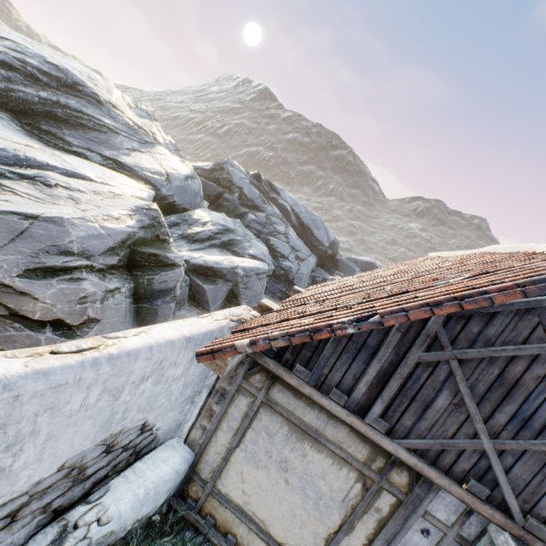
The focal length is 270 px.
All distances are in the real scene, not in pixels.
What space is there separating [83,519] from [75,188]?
6497mm

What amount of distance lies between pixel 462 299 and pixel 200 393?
12.8 feet

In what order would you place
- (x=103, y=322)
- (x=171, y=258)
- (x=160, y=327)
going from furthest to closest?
(x=171, y=258), (x=103, y=322), (x=160, y=327)

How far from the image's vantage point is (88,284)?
4.85 meters

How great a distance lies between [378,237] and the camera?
7581cm

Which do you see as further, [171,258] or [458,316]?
[171,258]

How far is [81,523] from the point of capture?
2.92m

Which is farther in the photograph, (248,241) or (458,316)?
(248,241)

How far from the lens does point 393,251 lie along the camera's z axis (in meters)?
69.9

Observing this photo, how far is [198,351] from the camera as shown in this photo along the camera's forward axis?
10.1 ft

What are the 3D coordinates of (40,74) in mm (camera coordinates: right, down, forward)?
(-9833, -8390, 11547)

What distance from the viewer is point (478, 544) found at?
303 cm

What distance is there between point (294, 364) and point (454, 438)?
6.11ft

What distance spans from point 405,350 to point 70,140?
553 inches

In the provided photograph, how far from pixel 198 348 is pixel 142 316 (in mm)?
4090

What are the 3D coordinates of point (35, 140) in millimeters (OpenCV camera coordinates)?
(-8662, -4837, 9953)

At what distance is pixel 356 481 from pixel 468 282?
2852 mm

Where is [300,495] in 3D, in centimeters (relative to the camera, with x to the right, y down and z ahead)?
(38, 306, 375)

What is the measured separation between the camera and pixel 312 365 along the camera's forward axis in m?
3.35

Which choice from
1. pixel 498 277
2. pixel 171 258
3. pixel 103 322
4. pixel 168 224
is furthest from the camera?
pixel 168 224

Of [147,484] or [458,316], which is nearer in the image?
[458,316]

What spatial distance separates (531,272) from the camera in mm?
2475

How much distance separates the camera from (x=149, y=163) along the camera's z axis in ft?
44.0
